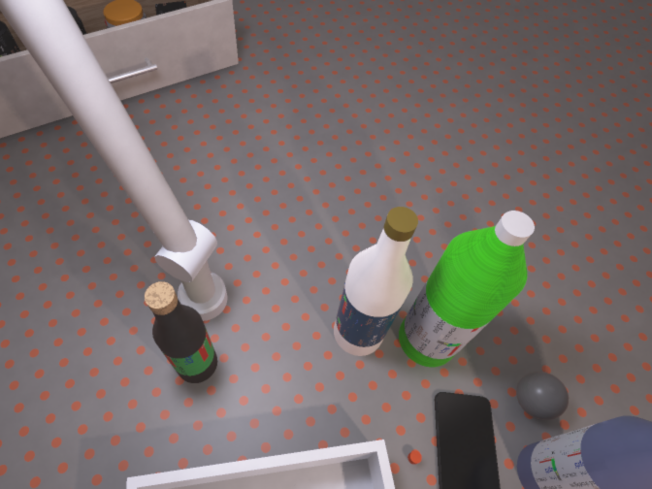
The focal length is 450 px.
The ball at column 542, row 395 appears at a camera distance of 0.603 metres.
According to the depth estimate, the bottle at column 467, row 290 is 0.476 metres from the camera.
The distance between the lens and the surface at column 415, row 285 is 0.740 metres.
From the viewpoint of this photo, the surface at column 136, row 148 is 0.420 metres away.
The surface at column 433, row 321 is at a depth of 0.561 metres.
